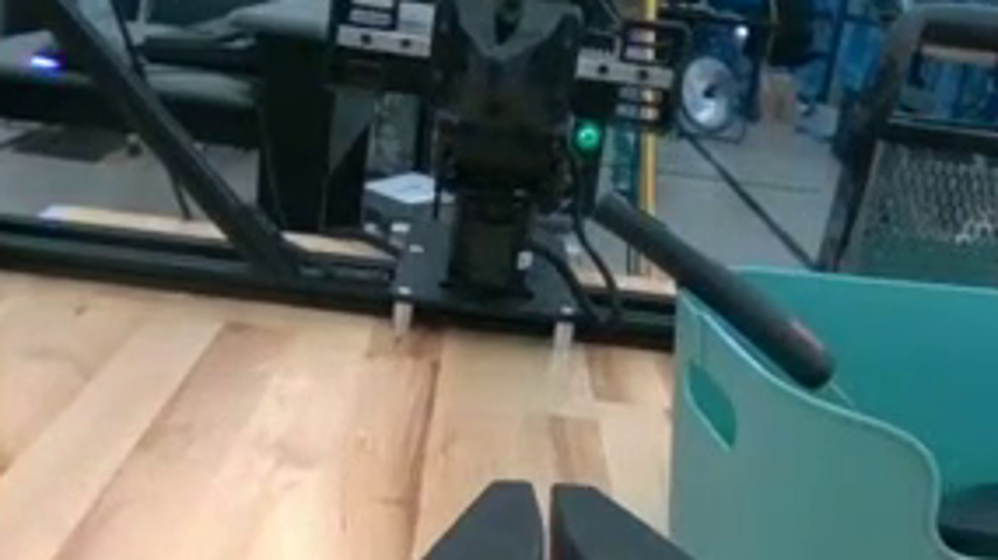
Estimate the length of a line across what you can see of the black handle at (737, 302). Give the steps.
Actual span ≈ 11.7 cm
Edges: (608, 197), (827, 376)
Span in the image = √((827 - 608)² + (376 - 197)²) = 283 px
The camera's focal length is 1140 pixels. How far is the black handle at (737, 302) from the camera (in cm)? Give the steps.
Distance from the camera = focal length × actual span / span in the image = 1140 × 11.7 / 283 = 47.1 cm
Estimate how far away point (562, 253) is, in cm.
78.9
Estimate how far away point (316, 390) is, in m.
0.64
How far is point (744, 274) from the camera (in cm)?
50.5
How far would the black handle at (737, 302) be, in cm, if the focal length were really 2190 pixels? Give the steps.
Distance from the camera = focal length × actual span / span in the image = 2190 × 11.7 / 283 = 90.5 cm
